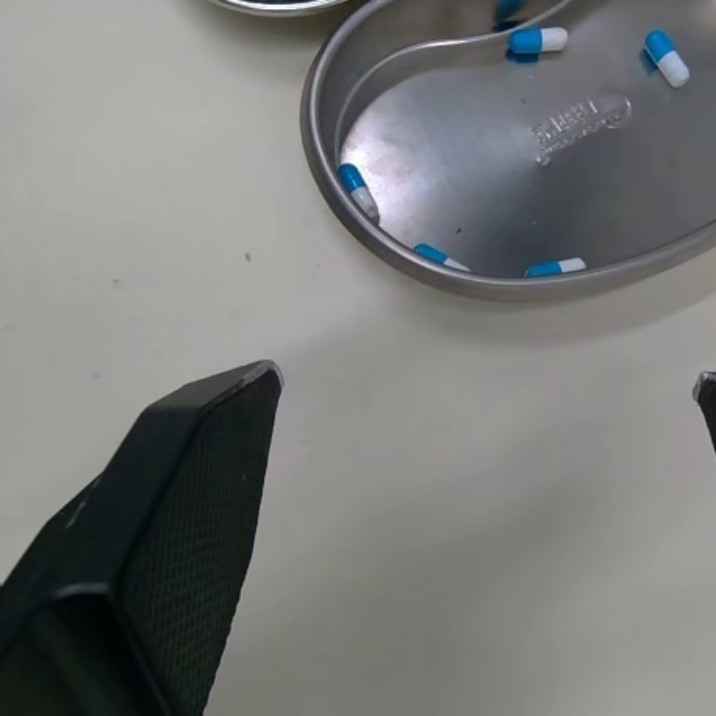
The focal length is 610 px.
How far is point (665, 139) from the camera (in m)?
0.208
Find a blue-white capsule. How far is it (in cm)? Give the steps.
Pixel: (662, 50)
Opposite edges: (650, 33), (684, 83)
Apparent span = √((684 - 650)² + (83 - 33)²) = 60 px
Actual span ≈ 2.2 cm
Depth = focal length · actual span / apparent span = 610 · 2.2 / 60 = 22.4 cm
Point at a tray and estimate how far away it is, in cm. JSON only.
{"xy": [416, 97], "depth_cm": 20.3}
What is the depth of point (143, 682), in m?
0.057
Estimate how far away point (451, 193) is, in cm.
19.8
